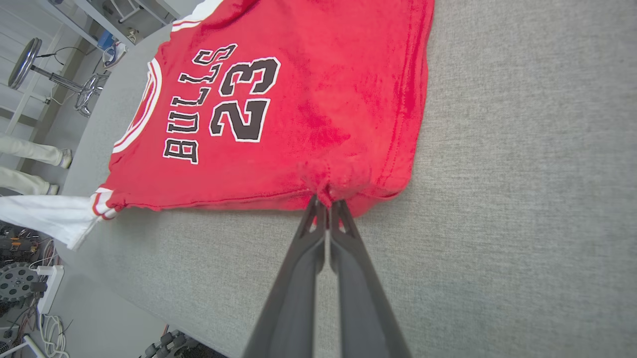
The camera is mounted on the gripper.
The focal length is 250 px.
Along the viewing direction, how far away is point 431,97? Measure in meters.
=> It's 0.166 meters away.
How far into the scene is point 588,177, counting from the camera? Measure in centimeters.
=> 11.9 centimeters, roughly.
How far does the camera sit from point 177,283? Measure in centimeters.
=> That's 25.4 centimeters.
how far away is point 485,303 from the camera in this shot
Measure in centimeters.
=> About 13.0 centimeters.
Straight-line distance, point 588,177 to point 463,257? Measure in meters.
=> Just about 0.075 meters.
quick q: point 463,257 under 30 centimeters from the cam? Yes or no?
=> yes
